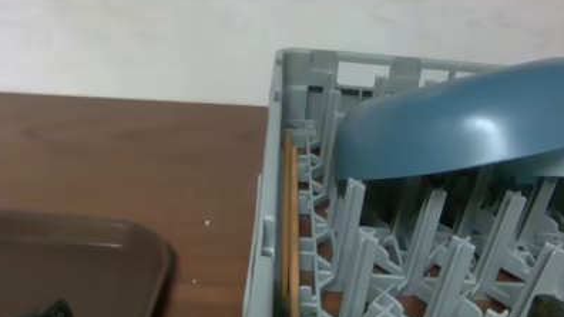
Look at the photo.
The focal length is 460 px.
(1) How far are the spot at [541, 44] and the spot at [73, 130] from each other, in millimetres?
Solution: 588 mm
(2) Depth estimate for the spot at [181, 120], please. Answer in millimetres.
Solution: 572 mm
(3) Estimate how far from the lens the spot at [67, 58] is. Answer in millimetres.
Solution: 584 mm
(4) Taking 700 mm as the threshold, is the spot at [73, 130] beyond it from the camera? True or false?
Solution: false
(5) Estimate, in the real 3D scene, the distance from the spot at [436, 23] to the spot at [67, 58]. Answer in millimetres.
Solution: 464 mm
